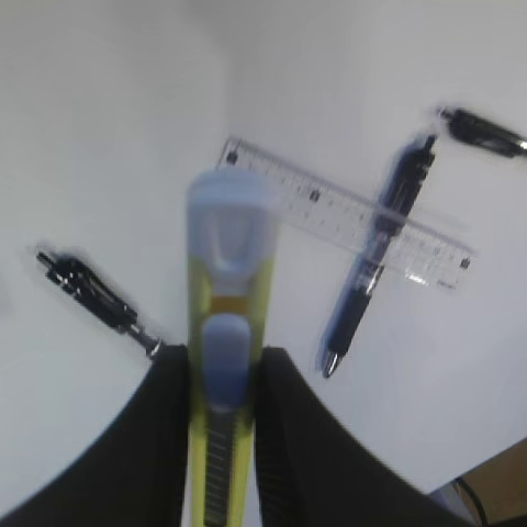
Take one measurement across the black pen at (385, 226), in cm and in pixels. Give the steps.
Real span: about 13.8 cm
Edges: (322, 368), (422, 146)
Apparent span = sqrt((422 - 322)^2 + (368 - 146)^2) = 243 px
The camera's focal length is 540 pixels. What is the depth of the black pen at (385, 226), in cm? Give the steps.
Depth = focal length * real span / apparent span = 540 * 13.8 / 243 = 30.7 cm
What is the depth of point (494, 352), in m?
0.35
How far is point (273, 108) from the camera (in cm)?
28.1
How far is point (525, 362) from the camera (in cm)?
35.8
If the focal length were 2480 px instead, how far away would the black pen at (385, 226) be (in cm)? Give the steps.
Depth = focal length * real span / apparent span = 2480 * 13.8 / 243 = 140.8 cm
